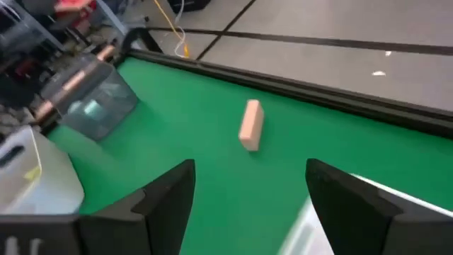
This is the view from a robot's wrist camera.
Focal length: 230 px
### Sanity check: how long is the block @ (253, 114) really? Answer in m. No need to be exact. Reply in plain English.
My estimate is 0.07 meters.

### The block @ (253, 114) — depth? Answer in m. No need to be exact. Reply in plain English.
Roughly 0.30 meters from the viewpoint.

